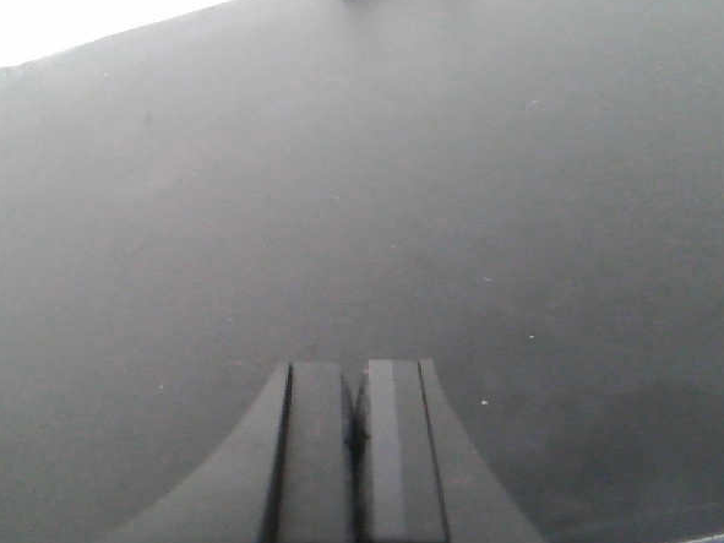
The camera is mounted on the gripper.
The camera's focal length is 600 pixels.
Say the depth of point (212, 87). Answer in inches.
22.7 inches
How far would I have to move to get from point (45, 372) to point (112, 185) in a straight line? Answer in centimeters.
19.2 centimeters
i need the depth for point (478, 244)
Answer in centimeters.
32.5 centimeters
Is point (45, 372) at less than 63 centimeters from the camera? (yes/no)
yes
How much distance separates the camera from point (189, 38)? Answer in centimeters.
69.9 centimeters
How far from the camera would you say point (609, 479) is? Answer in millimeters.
221 millimeters
